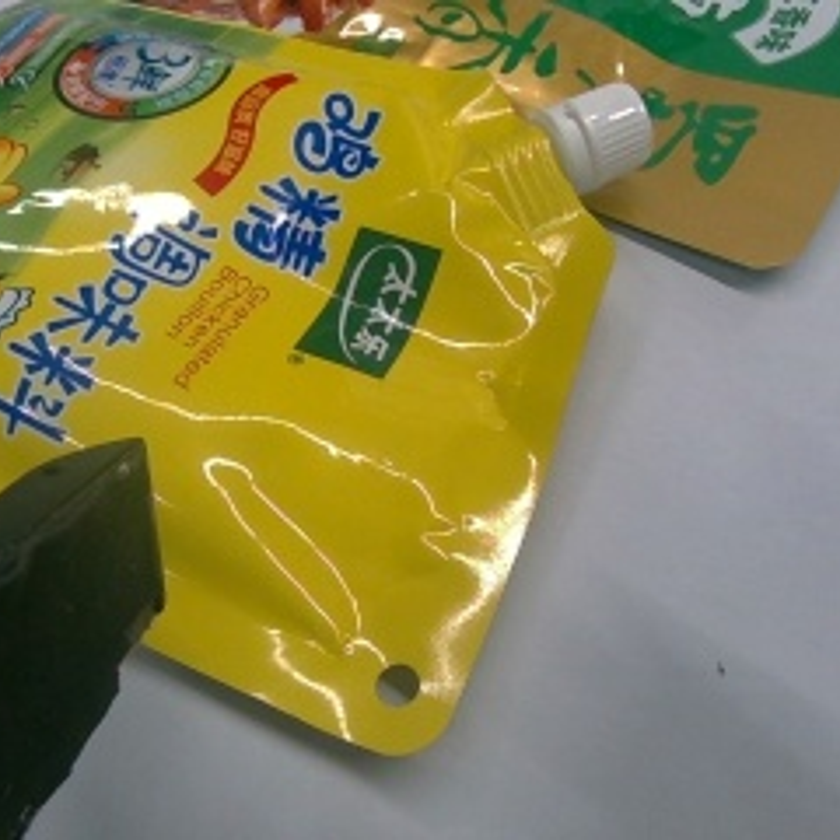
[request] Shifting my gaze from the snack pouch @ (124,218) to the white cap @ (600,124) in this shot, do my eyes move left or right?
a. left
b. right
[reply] b.
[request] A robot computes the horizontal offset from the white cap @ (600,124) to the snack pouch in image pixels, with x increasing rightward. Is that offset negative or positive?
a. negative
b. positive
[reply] a.
